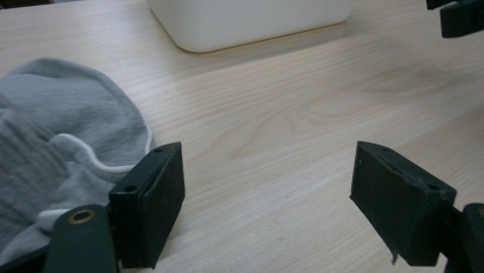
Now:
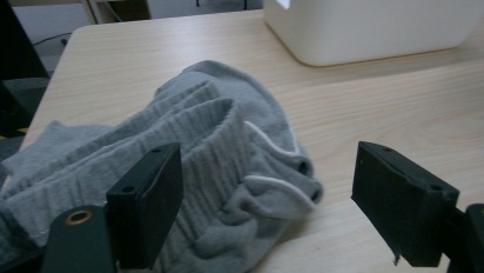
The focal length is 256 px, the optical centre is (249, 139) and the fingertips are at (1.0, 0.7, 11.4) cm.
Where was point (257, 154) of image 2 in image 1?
[71, 177]
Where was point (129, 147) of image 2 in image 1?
out of view
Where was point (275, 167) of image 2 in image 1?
[97, 189]
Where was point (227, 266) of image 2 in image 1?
out of view
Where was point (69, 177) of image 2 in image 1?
out of view
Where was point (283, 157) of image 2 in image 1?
[108, 174]
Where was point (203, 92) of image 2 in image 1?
out of view
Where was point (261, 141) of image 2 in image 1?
[84, 157]
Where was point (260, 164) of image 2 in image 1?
[69, 190]
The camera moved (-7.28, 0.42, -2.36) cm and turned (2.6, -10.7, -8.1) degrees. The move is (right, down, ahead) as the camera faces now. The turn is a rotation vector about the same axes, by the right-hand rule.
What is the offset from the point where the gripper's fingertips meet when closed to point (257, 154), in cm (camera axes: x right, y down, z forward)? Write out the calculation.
Same point in image 1: (71, 177)
Lens distortion: small
Without the rotation = (71, 177) rotated by (-2.6, 10.7, 8.1) degrees = (130, 165)
Parallax in x = 130 - 257 = -127 px
Pixels from centre = 130 - 249 = -119 px
Depth = (focal length * move right - pixels from centre * move ahead) / parallax = (256 * (-7.28) - (-119) * (-2.36)) / (-127) = (-1863.68 - 280.84) / (-127) = -2144.52 / (-127) = 16.9 cm
Right of the camera = (x - centre x) * depth / focal length = (257 - 249) * 16.9 / 256 = 0.5 cm
Down from the camera = (y - centre y) * depth / focal length = (154 - 139) * 16.9 / 256 = 1.0 cm
Offset = (right, down, depth) - fingertips = (0.5, 1.0, 16.9) - (1.0, 0.7, 11.4) = (-0.5, 0.3, 5.5) cm
Between the fingers? no
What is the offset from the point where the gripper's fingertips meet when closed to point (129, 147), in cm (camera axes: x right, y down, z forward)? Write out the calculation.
Same point in image 1: out of view, so can't triangulate
Depth by eye: about 13.9 cm
Right of the camera = (x - centre x) * depth / focal length = (129 - 249) * 13.9 / 256 = -6.5 cm
Down from the camera = (y - centre y) * depth / focal length = (147 - 139) * 13.9 / 256 = 0.4 cm
Offset = (right, down, depth) - fingertips = (-6.5, 0.4, 13.9) - (1.0, 0.7, 11.4) = (-7.5, -0.3, 2.5) cm
Between the fingers? no
